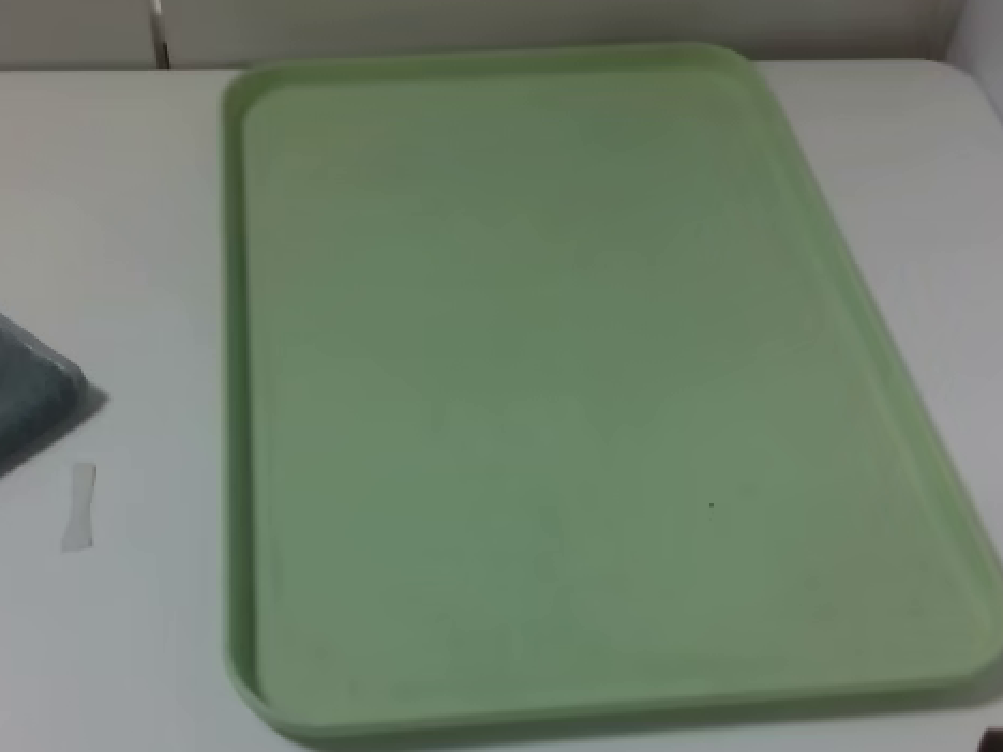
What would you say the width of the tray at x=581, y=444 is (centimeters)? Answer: approximately 26.7 cm
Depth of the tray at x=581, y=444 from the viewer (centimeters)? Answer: approximately 50.1 cm
